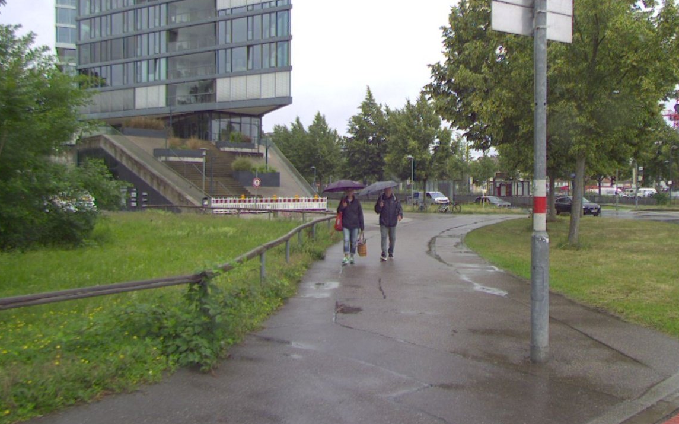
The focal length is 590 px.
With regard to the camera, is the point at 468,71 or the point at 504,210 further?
the point at 504,210

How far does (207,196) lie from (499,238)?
1088 inches

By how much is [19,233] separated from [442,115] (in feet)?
52.4

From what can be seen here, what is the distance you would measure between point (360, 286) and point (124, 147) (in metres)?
45.1

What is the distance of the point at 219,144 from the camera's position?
5696 centimetres

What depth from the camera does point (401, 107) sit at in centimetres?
5966

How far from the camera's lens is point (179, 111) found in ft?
215

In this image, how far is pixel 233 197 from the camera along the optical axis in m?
43.0

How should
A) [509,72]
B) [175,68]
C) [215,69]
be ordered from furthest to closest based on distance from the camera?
[175,68] → [215,69] → [509,72]

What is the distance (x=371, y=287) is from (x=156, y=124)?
50865 mm

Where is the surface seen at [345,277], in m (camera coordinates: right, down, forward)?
(0.11, 1.09, 10.18)

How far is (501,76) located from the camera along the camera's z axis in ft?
54.0

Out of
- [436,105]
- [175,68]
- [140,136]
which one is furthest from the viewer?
[175,68]

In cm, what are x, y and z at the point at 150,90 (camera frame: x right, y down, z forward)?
(-2110, -1315, 6661)

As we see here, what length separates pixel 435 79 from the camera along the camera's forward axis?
24.3 metres

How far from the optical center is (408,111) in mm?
59312

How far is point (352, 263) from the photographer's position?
1247 cm

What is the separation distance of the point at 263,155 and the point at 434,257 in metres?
47.8

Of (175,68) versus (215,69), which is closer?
(215,69)

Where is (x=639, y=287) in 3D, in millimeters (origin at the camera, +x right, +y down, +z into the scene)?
(4734, 1148, 9146)

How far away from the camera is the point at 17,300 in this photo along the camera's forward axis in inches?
303

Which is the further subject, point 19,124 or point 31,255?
point 19,124

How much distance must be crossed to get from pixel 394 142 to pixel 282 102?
38.4 ft
